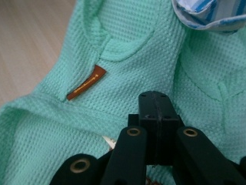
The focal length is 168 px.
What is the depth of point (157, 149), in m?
0.07
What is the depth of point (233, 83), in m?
0.12
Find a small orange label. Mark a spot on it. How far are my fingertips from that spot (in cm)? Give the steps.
Where the fingertips would meet: pixel (148, 102), depth ≈ 11.2 cm
Small orange label: pixel (87, 82), depth ≈ 12.8 cm
Forward = object depth - fingertip depth = 12.8 - 11.2 = 1.6 cm
Right of the fingertips ≈ -4.5 cm
Down from the fingertips ≈ -1.4 cm
Distance = √(forward² + right² + down²) = √(1.6² + (-4.5)² + (-1.4)²) = 5.0 cm
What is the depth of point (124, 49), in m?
0.13
